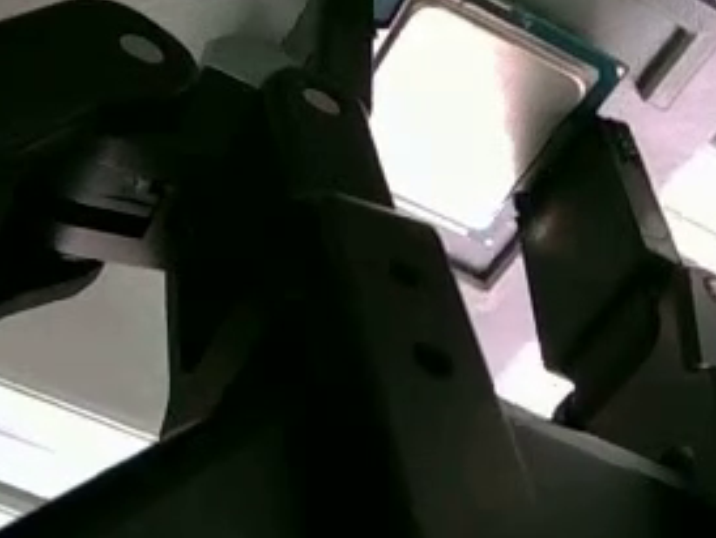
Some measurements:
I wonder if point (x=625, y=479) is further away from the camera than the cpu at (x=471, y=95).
no
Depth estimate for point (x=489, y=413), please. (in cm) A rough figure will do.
8 cm
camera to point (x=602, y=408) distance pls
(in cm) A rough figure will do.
12 cm
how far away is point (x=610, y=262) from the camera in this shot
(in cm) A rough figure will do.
14 cm
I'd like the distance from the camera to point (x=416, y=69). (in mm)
144 mm
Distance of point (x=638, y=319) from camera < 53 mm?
no
